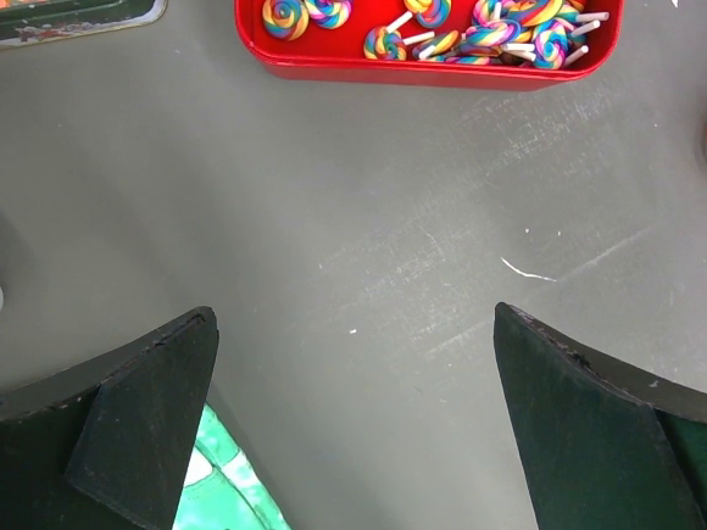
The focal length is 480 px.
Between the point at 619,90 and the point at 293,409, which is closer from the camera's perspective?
the point at 619,90

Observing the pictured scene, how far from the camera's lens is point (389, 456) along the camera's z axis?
34.3cm

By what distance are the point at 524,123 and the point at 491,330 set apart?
13.6 centimetres

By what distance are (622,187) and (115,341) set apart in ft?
1.13

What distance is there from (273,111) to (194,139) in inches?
2.01

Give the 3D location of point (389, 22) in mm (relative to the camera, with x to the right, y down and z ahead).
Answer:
(21, -139, 270)

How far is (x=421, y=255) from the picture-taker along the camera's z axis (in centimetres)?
30.8

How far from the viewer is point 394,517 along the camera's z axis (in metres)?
0.35

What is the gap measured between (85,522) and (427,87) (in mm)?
269

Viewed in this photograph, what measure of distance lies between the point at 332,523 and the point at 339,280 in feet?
0.61

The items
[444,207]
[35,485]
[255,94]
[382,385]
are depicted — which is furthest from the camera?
[382,385]

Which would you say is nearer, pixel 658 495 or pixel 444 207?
pixel 658 495

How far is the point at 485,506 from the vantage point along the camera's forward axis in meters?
0.36

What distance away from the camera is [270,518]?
1.064 ft

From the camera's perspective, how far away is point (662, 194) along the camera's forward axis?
304mm

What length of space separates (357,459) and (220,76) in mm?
272

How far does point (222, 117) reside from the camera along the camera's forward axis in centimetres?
28.4

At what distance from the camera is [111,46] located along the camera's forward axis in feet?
0.89

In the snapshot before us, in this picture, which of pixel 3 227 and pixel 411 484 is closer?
pixel 3 227

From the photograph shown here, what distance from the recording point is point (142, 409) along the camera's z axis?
9.9cm

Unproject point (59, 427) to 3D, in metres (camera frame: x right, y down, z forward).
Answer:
(-0.045, 0.025, 0.072)

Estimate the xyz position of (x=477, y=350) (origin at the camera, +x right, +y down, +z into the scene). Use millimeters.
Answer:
(84, 58, 326)

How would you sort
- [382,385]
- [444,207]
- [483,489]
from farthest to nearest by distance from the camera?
[483,489], [382,385], [444,207]
